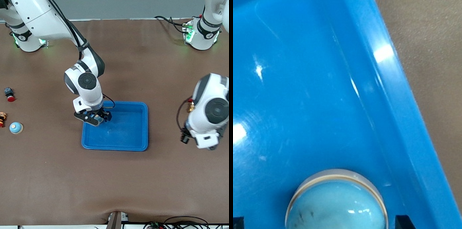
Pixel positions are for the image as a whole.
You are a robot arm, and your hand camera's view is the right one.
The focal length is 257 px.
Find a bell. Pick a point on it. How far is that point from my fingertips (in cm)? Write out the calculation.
Where the fingertips would meet: at (319, 220), depth ≈ 16.4 cm
Bell: at (336, 228), depth ≈ 13.3 cm
Forward = object depth - fingertip depth = 13.3 - 16.4 = -3.1 cm
Right of the fingertips ≈ 1.1 cm
Down from the fingertips ≈ -0.7 cm
Straight-line distance = sqrt(forward^2 + right^2 + down^2) = sqrt((-3.1)^2 + 1.1^2 + (-0.7)^2) = 3.4 cm
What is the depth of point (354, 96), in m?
0.162
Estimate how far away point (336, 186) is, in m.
0.144
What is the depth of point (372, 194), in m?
0.147
